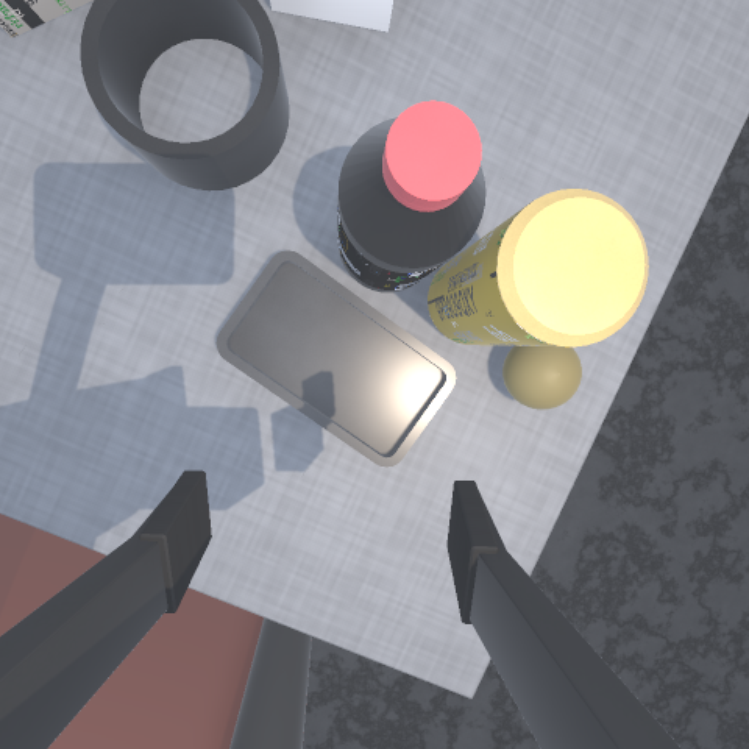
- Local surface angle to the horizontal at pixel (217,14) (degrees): 90°
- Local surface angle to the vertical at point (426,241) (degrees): 31°
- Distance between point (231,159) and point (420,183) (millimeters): 136mm
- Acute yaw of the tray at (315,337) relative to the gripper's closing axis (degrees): 33°
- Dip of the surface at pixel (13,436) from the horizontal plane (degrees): 0°
